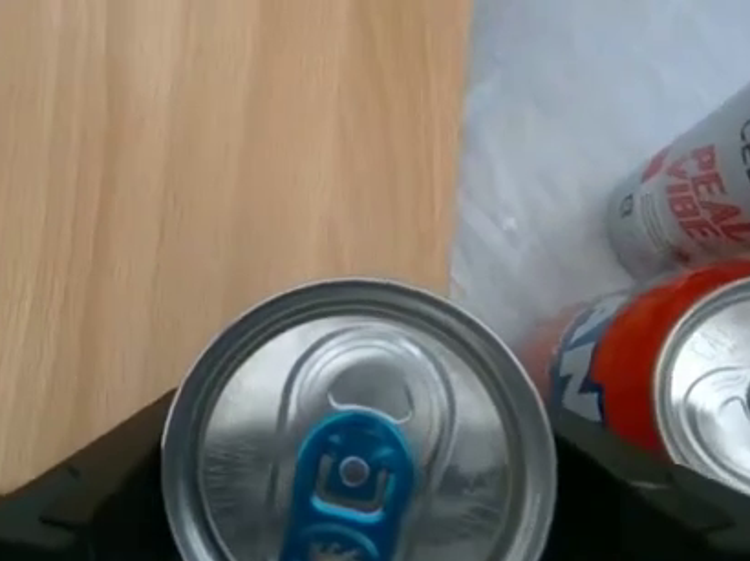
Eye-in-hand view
If paint floods the photo upward from the bottom, does the white can at (738, 161) stay clear of it longer than the silver-topped can at (357, 466)?
A. no
B. yes
B. yes
Would the camera flash's light be stronger by the time it reached the white can at (738, 161) than at the silver-topped can at (357, 466)?
A. no
B. yes
A. no
From the camera's view, which side of the silver-topped can at (357, 466) should you push, left or right, to slide it toward the white can at (738, 161)?
A. left
B. right
A. left
Does a rightward nudge carry the white can at (738, 161) away from the centre or toward the centre of the image?
A. away from the centre
B. toward the centre
A. away from the centre
